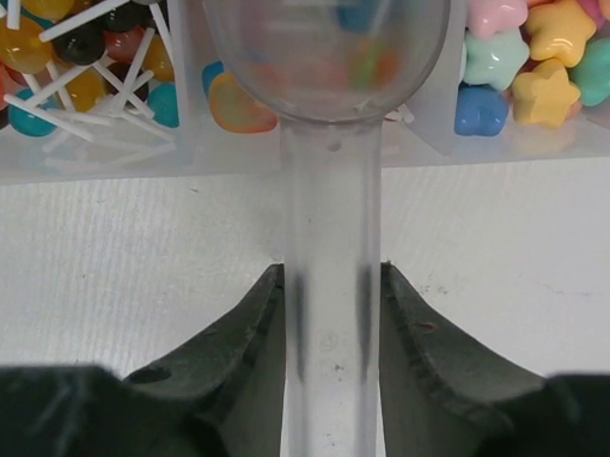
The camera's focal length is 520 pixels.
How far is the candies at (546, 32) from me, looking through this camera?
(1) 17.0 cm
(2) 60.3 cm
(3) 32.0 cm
1
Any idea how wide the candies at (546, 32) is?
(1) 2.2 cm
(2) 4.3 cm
1
